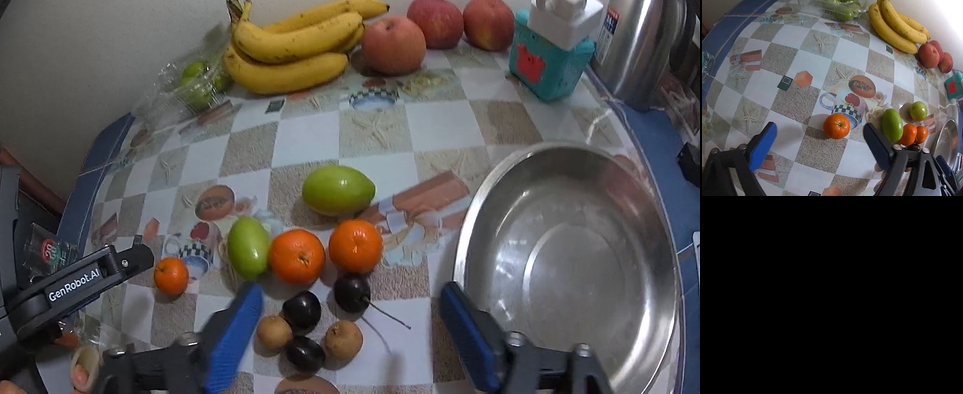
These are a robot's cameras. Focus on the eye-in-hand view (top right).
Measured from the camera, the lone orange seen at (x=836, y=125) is 140 millimetres away.
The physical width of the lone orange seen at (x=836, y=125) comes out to 37 millimetres.
